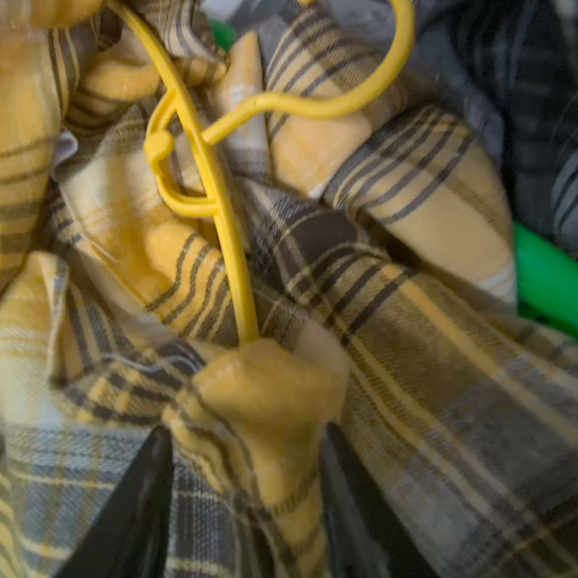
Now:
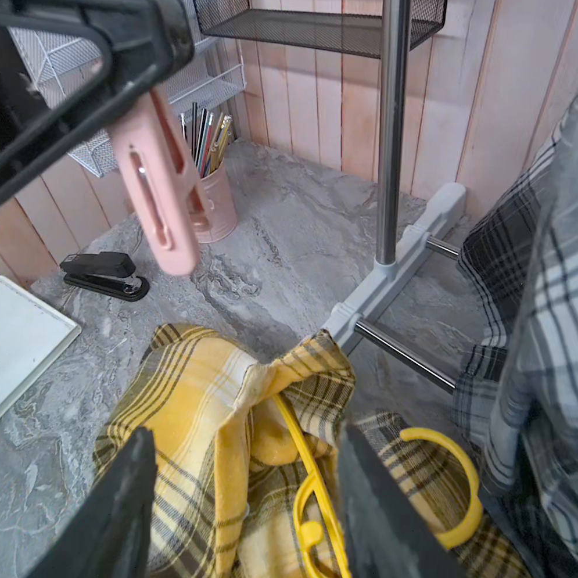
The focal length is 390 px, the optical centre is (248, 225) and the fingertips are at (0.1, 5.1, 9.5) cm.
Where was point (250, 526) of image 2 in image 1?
[78, 162]
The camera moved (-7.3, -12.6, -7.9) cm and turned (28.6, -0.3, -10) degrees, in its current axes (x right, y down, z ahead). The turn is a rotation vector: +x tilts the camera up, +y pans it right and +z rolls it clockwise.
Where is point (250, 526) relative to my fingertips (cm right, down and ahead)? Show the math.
Match in image 1: (78, 162)
Lens distortion: small, but non-square pixels can throw off triangulation
Depth by eye ≈ 24.1 cm
Right of the camera ≈ 0.1 cm
Down from the camera ≈ 17.4 cm
Offset = (right, down, depth) − fingertips = (0.1, 17.4, 24.1) − (0.1, 5.1, 9.5) = (0.0, 12.3, 14.6) cm
Would closing now pinch that exact spot? no
